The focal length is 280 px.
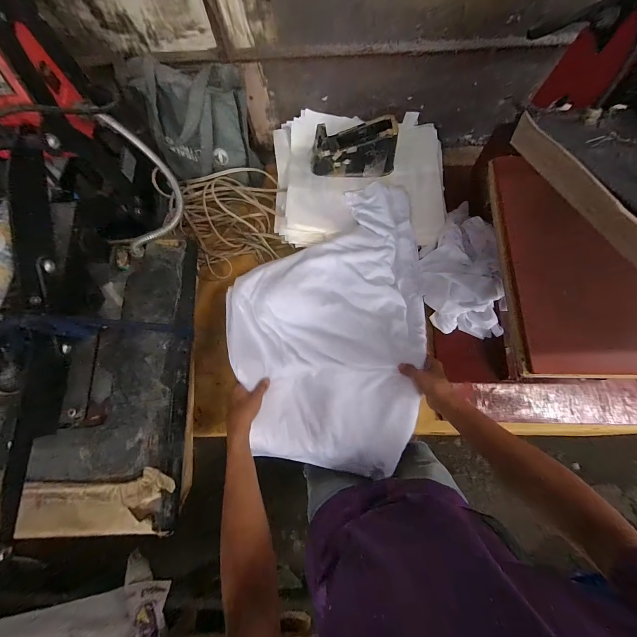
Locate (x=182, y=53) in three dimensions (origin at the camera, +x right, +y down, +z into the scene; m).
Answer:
(-0.296, -0.576, 0.612)

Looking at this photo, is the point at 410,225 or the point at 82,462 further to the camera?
the point at 410,225

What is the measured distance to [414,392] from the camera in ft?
1.88

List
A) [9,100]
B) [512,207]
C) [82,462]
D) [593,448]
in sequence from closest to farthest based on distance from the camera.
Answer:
[9,100], [82,462], [512,207], [593,448]

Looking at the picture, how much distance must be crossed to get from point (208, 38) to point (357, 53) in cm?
31.3

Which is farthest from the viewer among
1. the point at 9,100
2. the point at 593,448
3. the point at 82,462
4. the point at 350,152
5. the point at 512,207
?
the point at 593,448

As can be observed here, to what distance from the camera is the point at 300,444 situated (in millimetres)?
610

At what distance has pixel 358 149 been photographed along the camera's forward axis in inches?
26.00

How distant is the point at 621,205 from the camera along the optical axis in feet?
0.93

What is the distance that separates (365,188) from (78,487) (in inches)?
32.06

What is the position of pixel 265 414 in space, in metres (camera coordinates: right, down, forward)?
(-0.113, 0.207, 0.604)

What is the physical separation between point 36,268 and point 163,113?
0.42 metres

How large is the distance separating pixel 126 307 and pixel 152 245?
0.432 feet

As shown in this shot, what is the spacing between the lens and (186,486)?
50.3cm

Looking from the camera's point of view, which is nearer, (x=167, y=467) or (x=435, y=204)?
(x=167, y=467)

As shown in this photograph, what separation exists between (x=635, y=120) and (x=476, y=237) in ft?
0.87

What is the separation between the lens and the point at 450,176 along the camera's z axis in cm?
77.0

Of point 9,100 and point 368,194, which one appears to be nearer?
point 9,100

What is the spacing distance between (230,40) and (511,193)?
66.2cm

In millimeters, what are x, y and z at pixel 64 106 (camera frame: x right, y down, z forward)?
(-406, -339, 450)

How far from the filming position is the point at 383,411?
584 millimetres

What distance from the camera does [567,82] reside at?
0.52 m

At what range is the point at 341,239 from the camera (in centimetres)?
64.0
